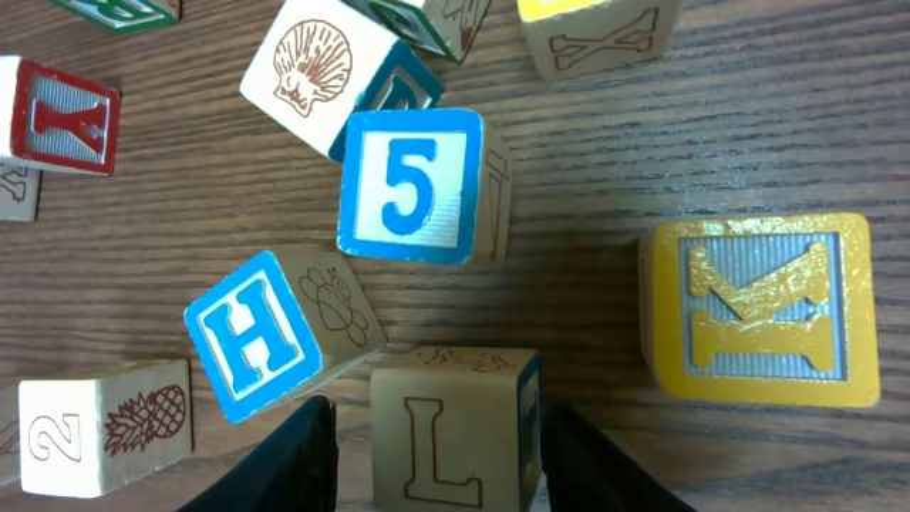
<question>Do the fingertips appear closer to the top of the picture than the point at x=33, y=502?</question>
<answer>Yes.</answer>
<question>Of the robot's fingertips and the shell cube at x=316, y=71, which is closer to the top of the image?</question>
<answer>The shell cube at x=316, y=71.</answer>
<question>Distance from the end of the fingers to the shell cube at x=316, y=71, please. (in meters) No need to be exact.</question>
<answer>Roughly 0.08 meters.</answer>
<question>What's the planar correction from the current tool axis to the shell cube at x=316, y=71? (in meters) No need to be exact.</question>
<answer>0.03 meters to the left, 0.07 meters up.</answer>
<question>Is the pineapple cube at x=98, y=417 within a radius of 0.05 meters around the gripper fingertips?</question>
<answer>no</answer>
